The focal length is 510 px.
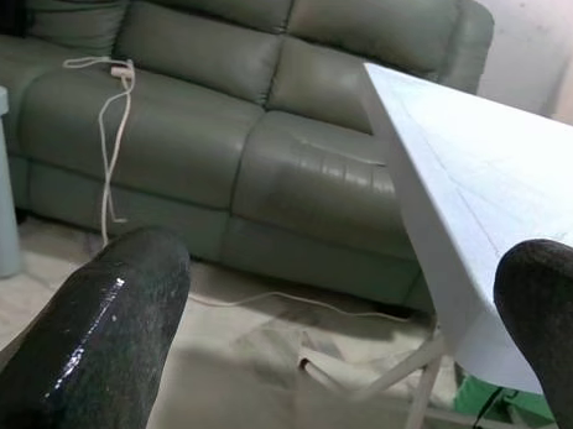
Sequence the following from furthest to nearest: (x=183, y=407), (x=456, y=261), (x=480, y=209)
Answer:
(x=183, y=407), (x=480, y=209), (x=456, y=261)

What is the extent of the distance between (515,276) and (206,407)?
97.8 cm

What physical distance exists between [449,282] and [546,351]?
25.6 centimetres

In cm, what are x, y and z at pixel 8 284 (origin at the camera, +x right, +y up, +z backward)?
(-59.9, -15.2, -111.0)

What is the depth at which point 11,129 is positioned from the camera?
3.620ft

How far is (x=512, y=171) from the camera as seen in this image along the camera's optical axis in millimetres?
569

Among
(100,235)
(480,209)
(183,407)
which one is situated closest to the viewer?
(480,209)

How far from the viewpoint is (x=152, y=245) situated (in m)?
0.089

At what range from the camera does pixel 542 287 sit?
0.084 m

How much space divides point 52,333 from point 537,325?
3.02 inches

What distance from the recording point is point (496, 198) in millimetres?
463

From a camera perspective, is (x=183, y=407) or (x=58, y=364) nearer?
(x=58, y=364)

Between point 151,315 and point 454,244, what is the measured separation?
0.969ft

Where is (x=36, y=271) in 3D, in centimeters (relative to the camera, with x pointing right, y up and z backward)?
(-56.6, -12.9, -116.8)

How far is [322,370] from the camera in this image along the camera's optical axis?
1129 millimetres

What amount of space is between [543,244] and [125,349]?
7.4 centimetres

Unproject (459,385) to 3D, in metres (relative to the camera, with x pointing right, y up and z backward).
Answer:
(0.431, -0.423, -1.223)

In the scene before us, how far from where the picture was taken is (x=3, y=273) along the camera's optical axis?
3.637 feet

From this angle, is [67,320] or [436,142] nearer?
[67,320]

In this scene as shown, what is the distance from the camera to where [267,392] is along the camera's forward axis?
3.434ft

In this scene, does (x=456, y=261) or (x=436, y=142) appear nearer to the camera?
(x=456, y=261)

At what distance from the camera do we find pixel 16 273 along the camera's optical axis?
1.139 meters
